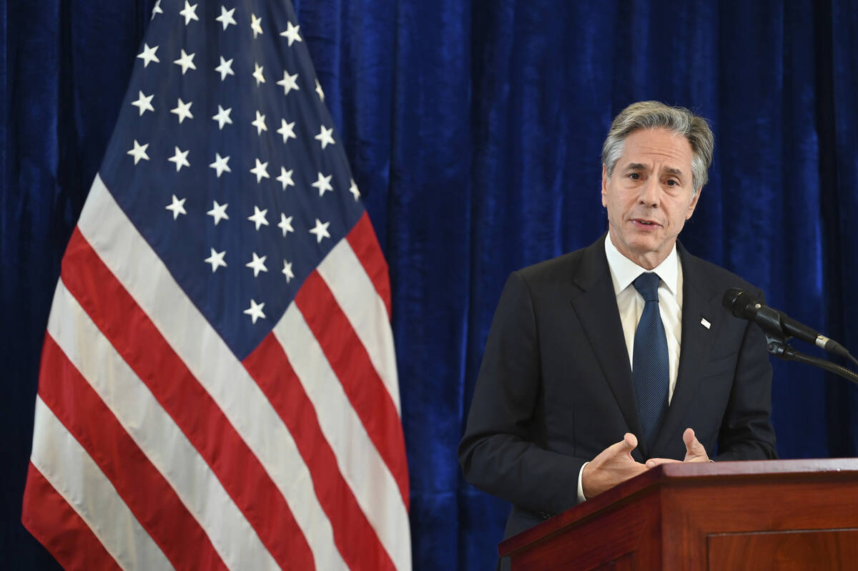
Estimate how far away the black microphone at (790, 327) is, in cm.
378.6
